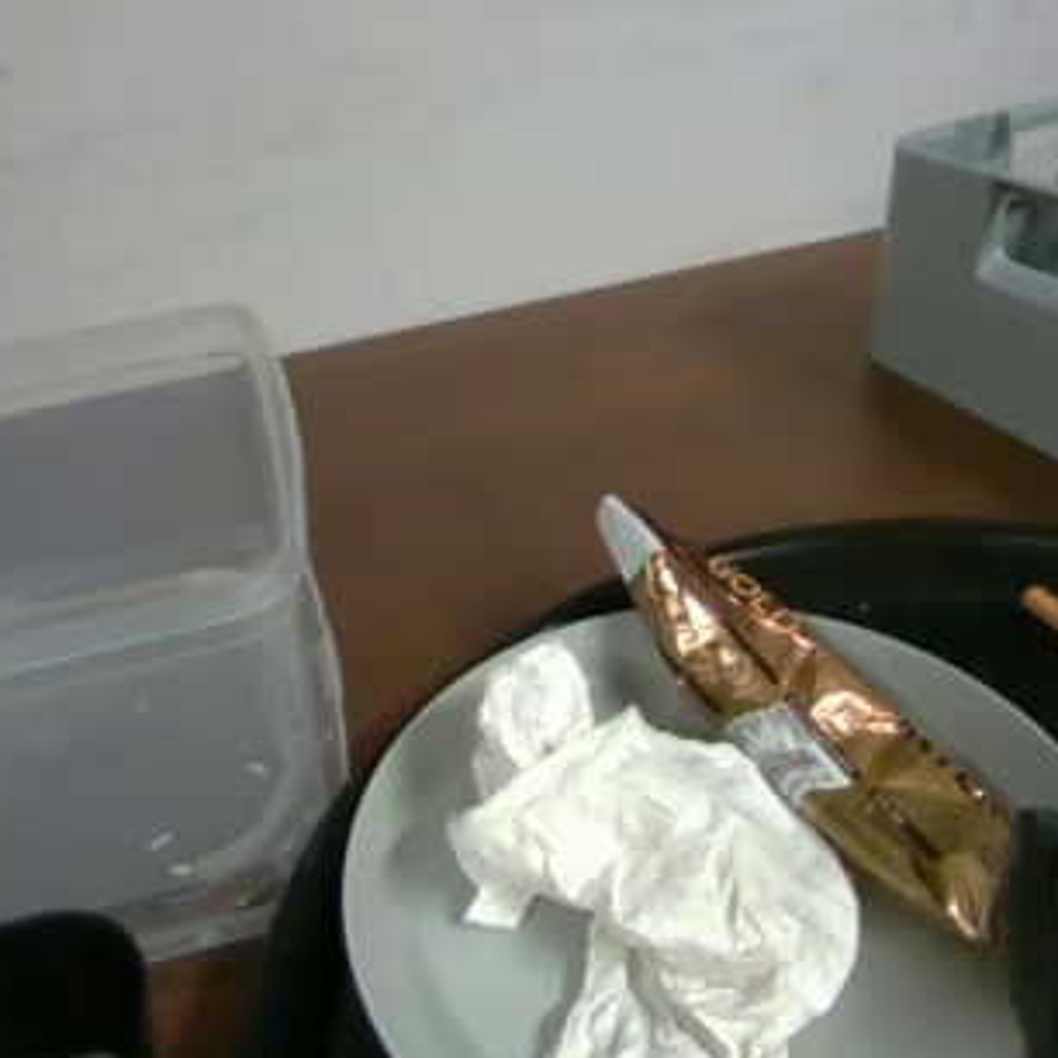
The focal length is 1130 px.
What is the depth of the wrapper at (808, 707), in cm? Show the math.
True size ~ 3.6 cm
Edge pixels: (758, 762), (847, 666)
Apparent size = sqrt((847 - 758)**2 + (762 - 666)**2) = 131 px
Distance from the camera = focal length * true size / apparent size = 1130 * 3.6 / 131 = 31.1 cm
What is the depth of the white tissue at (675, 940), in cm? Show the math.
True size ~ 8.9 cm
Edge pixels: (461, 814), (810, 1019)
Apparent size = sqrt((810 - 461)**2 + (1019 - 814)**2) = 405 px
Distance from the camera = focal length * true size / apparent size = 1130 * 8.9 / 405 = 24.8 cm
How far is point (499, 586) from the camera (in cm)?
42.0
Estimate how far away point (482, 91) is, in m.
0.589
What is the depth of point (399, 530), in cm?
46.1
